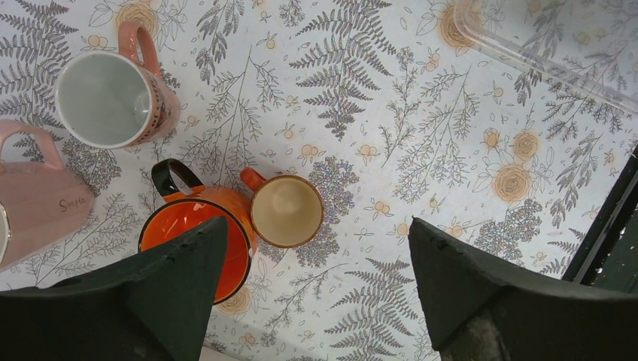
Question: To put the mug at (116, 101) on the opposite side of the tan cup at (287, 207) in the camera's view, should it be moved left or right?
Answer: right

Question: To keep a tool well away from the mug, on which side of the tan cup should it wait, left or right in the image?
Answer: right

